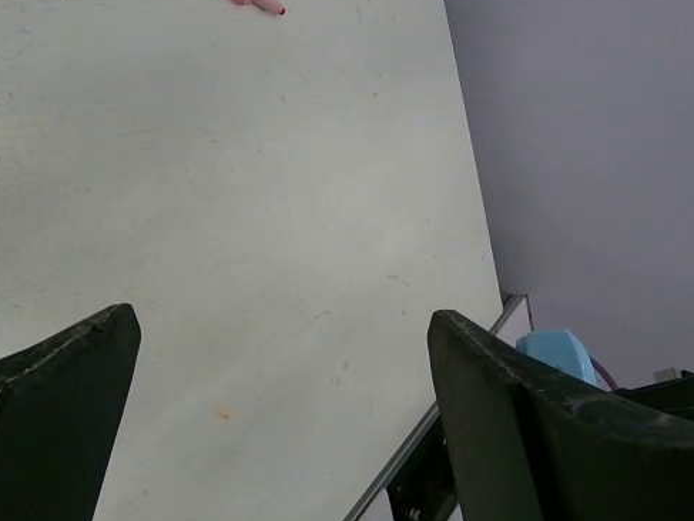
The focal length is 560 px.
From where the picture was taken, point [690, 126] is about 608 mm away.
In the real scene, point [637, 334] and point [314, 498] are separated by 503 mm, point to point.
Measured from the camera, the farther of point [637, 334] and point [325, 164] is point [637, 334].
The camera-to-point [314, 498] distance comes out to 405 mm.
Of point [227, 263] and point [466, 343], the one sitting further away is point [227, 263].
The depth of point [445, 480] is 555 mm.
